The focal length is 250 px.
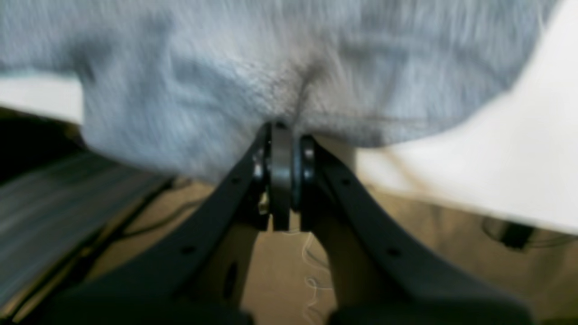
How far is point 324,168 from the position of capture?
9.2cm

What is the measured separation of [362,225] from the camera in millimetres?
65

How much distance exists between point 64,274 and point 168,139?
260mm

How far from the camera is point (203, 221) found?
0.067m

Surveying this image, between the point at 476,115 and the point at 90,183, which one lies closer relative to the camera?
the point at 476,115

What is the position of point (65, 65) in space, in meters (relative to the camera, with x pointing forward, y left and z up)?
(0.140, 0.129, 0.056)

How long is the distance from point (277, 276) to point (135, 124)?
1182 millimetres

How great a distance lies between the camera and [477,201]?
0.495 ft

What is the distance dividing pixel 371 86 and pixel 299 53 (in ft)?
0.129

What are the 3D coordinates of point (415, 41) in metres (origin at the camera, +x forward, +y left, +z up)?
(0.111, -0.056, 0.055)

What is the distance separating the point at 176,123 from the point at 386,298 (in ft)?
0.445

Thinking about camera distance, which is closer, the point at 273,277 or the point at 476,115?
the point at 476,115

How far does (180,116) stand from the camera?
0.142 meters

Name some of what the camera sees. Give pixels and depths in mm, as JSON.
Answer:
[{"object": "cloth", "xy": [203, 68], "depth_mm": 126}]

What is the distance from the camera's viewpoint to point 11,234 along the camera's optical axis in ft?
0.629

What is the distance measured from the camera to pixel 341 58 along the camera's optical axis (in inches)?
4.74

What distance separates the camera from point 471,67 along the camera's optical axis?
11.1 cm

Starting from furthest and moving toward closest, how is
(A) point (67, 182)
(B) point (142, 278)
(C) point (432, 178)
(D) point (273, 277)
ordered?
1. (D) point (273, 277)
2. (A) point (67, 182)
3. (C) point (432, 178)
4. (B) point (142, 278)
